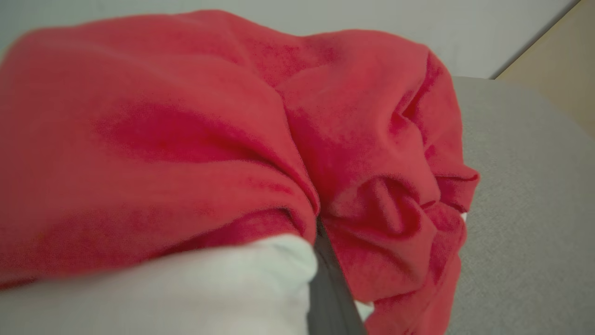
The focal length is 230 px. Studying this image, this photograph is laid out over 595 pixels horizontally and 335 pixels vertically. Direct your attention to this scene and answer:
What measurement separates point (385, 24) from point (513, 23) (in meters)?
0.389

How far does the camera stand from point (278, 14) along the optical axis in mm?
384

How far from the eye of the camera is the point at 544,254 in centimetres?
16.2

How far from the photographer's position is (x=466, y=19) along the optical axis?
501 millimetres

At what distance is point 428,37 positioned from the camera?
51.4 centimetres

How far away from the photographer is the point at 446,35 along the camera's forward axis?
529 millimetres

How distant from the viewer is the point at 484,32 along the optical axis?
54.4 cm

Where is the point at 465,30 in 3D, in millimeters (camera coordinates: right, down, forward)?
(418, -379, 530)

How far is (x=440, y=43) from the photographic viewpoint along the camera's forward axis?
54.4 cm

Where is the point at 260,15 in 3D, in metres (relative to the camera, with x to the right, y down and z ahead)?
(-0.059, -0.286, 0.376)

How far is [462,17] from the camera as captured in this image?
1.621 ft

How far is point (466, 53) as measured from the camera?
0.585 m

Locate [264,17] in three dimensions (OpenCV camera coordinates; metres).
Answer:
(-0.054, -0.286, 0.381)
